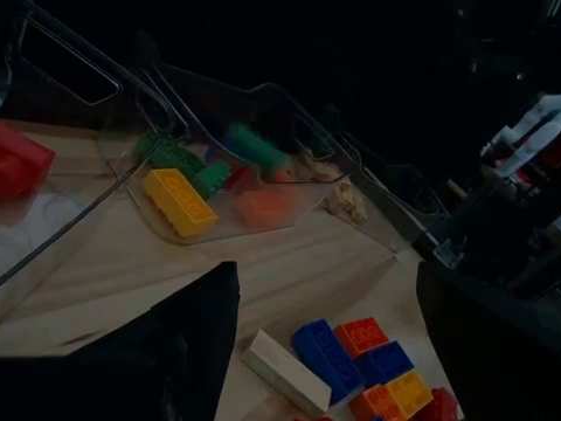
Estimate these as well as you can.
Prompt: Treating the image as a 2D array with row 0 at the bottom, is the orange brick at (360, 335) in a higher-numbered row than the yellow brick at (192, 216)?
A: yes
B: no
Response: B

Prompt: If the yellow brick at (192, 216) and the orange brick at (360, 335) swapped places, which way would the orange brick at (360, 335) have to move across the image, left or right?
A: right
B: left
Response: B

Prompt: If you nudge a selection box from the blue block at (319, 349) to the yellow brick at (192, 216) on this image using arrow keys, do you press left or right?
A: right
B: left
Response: B

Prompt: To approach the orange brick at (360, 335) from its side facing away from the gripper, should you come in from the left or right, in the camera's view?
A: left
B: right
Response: B

